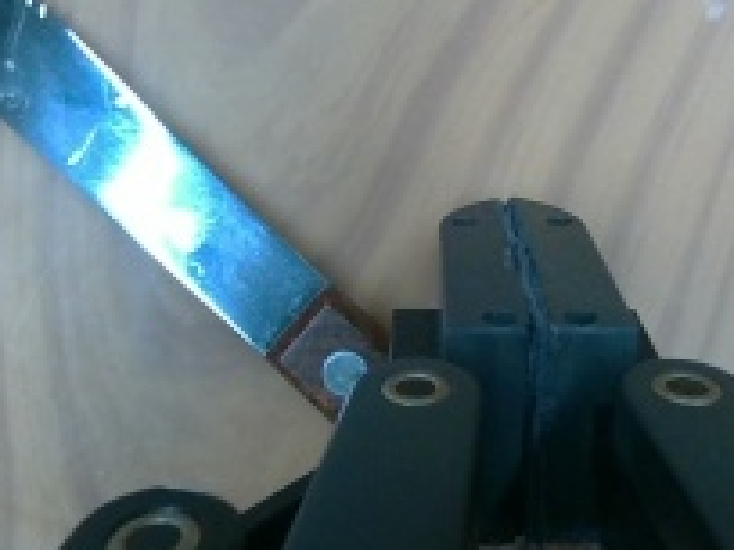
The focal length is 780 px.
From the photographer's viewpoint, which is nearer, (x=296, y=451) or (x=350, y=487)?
(x=350, y=487)

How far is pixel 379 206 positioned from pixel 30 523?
0.225 ft

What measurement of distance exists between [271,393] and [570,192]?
0.169 ft

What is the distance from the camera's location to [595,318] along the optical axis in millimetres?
79

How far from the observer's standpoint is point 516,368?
0.080 m

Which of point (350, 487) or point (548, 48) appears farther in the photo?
point (548, 48)

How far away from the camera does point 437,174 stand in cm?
11.1

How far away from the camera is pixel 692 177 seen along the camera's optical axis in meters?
0.107

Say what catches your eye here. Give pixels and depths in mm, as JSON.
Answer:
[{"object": "blade", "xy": [120, 174], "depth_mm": 116}]

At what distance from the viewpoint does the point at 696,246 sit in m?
0.107

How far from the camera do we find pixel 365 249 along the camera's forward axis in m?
0.112

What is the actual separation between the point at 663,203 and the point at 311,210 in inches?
1.98

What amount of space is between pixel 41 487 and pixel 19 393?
1.4 centimetres

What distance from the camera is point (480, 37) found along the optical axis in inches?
4.35

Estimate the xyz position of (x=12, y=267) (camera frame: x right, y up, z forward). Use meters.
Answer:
(-0.050, 0.001, 0.118)

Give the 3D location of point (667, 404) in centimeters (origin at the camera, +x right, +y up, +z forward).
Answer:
(2.9, -1.2, 7.2)

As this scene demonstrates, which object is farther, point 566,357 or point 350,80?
point 350,80

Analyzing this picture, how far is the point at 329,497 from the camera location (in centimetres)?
6.2
